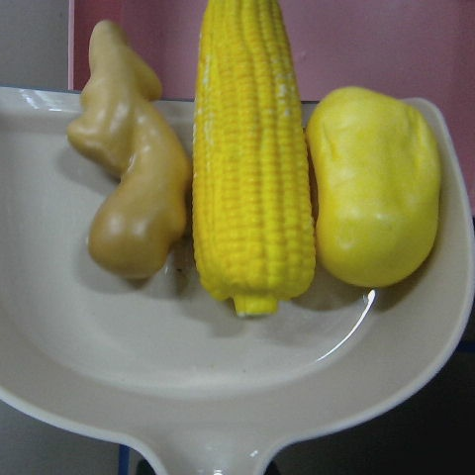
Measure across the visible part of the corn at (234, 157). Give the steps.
True size ≈ 4.8 cm
Endpoints: (194, 157), (306, 157)
Size in the image = 306 - 194 = 112 px
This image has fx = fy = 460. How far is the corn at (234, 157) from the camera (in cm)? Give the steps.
Depth = focal length · true size / size in the image = 460 · 4.8 / 112 = 19.7 cm
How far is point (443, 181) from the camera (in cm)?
19.7
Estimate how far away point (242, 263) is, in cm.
18.0
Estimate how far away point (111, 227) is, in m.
0.195
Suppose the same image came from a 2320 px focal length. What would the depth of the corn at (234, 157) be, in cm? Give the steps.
Depth = focal length · true size / size in the image = 2320 · 4.8 / 112 = 99.4 cm
